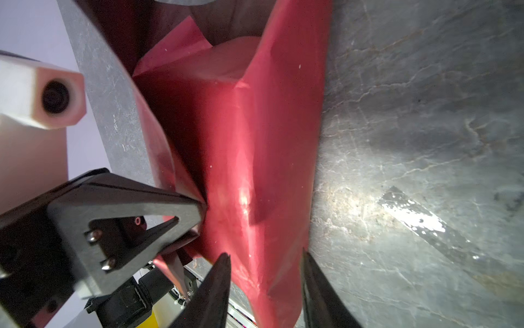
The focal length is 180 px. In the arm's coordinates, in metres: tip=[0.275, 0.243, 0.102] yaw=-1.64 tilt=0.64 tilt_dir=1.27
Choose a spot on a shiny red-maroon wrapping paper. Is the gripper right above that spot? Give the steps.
Shiny red-maroon wrapping paper: pixel (261, 172)
Where the gripper would land: (322, 190)
Error right in the picture ≈ -0.015 m
Error up in the picture ≈ 0.037 m
Picture right, in the arm's axes = (cos(yaw), sin(yaw)) = (cos(-1.64), sin(-1.64)) = (-0.069, -0.998)
Picture up, in the arm's axes = (-sin(yaw), cos(yaw)) = (0.998, -0.069)
Move = error right × picture right + error up × picture up = -0.015 × (-0.069, -0.998) + 0.037 × (0.998, -0.069) = (0.038, 0.012) m
Goal = tip + move = (0.275, 0.243) + (0.038, 0.012) = (0.313, 0.255) m
Distance to move = √(0.038² + 0.012²) = 0.040 m
Lined up (within 0.02 m)? 0.040 ≥ 0.02, so no
